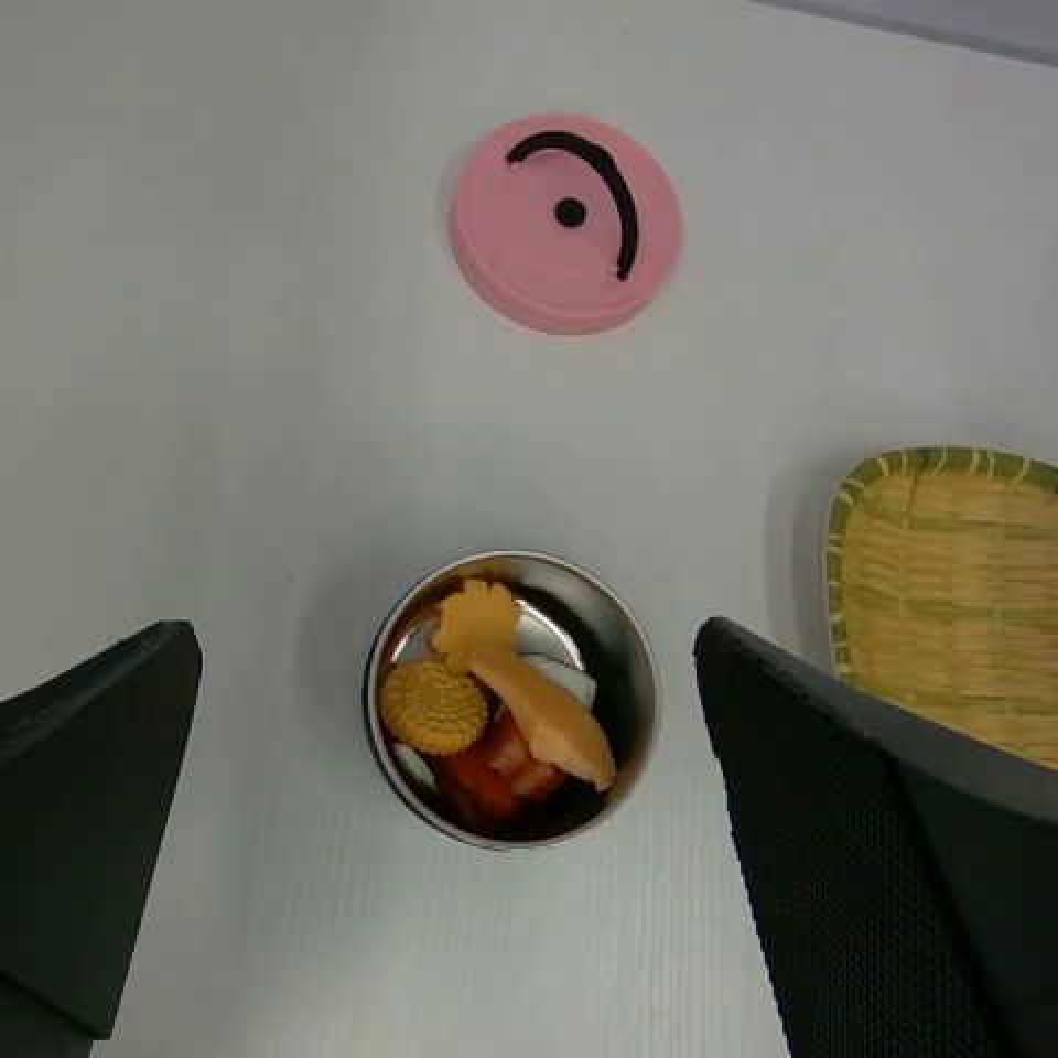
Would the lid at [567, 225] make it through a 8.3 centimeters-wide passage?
no

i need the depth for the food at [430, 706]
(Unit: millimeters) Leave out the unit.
361

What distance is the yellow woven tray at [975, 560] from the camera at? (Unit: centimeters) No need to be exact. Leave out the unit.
44

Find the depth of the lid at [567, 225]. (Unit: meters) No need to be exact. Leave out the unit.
0.45

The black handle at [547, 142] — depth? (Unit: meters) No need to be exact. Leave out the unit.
0.45

